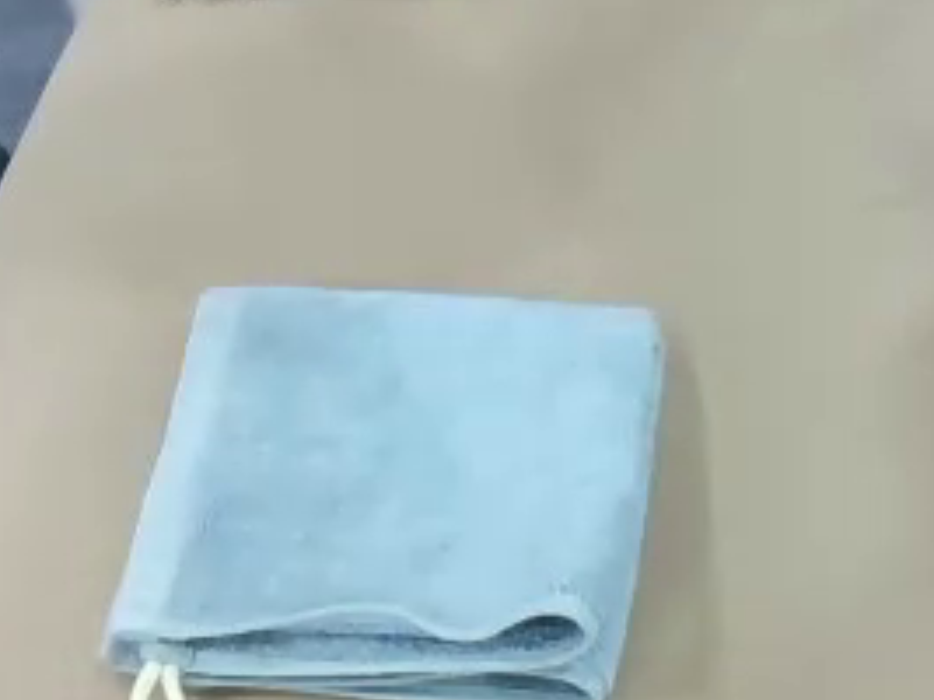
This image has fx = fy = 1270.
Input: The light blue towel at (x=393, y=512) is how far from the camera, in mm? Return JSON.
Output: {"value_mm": 452}
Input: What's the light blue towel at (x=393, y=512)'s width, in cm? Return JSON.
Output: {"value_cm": 17.8}
